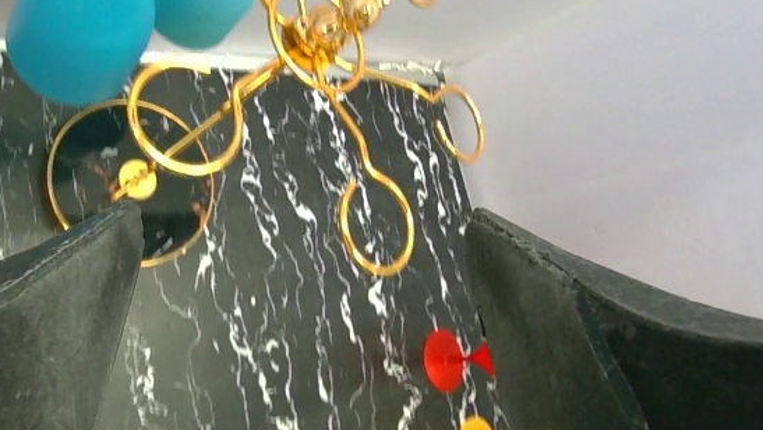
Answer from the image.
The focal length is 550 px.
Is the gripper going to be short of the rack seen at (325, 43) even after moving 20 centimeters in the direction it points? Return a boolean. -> false
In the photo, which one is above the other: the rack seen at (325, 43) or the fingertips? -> the rack seen at (325, 43)
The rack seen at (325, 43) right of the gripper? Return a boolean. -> true
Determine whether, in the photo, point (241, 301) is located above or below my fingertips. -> below
